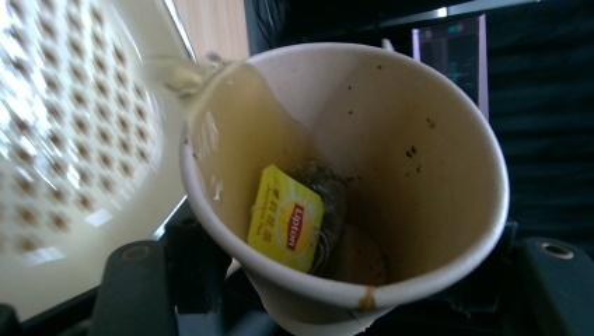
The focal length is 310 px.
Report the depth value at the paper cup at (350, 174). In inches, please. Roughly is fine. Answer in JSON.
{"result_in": 5}
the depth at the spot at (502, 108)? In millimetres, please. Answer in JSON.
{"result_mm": 1801}
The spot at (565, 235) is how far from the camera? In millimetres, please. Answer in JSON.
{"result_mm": 1834}
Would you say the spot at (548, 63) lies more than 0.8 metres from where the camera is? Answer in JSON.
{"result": true}
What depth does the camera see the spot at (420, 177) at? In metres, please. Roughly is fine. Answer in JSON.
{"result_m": 0.09}
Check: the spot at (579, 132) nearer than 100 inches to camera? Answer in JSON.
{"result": true}
